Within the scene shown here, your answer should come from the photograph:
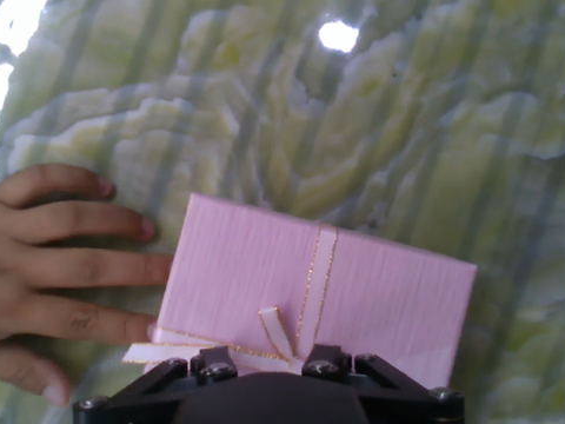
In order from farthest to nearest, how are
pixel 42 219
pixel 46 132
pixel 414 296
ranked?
pixel 46 132 > pixel 42 219 > pixel 414 296

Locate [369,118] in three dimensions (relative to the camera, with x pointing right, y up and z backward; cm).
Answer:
(5.6, 6.1, -34.5)

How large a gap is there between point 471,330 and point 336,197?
0.123m

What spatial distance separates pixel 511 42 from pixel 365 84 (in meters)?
0.099

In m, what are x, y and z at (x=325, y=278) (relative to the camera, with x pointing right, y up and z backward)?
(0.020, -0.031, -0.250)

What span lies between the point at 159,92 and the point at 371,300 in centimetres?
19.7

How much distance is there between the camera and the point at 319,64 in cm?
34.4

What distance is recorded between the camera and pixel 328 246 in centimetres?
25.7

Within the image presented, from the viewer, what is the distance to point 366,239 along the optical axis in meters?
0.257

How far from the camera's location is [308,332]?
23.2 centimetres

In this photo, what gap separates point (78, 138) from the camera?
13.40 inches

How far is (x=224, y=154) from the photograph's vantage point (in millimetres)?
342

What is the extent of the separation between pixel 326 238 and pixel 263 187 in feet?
0.312

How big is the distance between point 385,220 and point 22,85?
9.77 inches

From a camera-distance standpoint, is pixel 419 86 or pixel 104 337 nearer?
pixel 104 337

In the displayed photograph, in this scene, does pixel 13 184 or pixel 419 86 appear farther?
pixel 419 86

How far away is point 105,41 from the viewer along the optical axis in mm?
341

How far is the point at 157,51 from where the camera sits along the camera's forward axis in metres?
0.341

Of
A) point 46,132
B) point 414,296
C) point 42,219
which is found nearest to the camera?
point 414,296

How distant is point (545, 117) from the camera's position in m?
0.348

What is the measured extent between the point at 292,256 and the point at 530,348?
0.625ft

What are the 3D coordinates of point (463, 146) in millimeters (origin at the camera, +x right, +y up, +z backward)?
(117, 42, -346)
